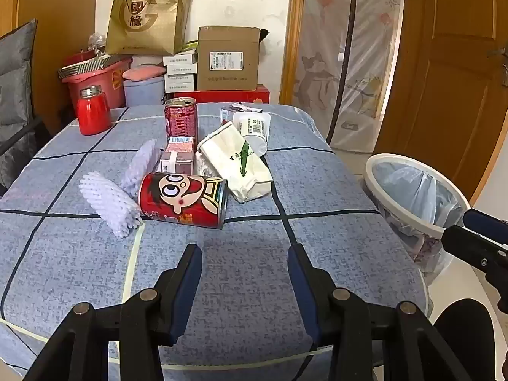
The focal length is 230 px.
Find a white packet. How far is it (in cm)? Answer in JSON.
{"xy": [222, 146], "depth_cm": 26.1}
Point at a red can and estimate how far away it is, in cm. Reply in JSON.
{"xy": [184, 199], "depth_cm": 21.3}
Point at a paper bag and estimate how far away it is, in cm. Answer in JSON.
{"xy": [148, 15], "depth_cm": 61.2}
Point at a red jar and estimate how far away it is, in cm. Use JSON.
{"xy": [93, 111], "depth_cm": 40.7}
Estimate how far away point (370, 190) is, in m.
0.33
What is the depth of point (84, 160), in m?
0.33
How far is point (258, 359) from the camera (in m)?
0.14
